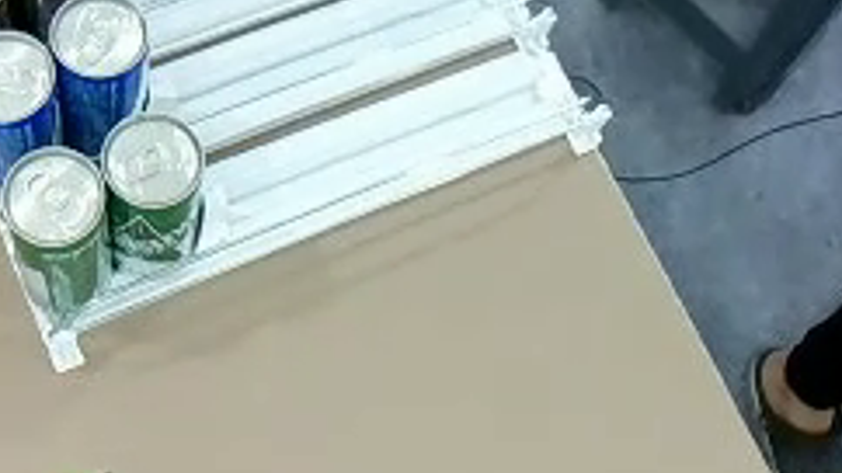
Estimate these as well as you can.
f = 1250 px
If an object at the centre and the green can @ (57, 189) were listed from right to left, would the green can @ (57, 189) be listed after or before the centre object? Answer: after
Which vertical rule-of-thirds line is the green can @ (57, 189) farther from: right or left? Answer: right
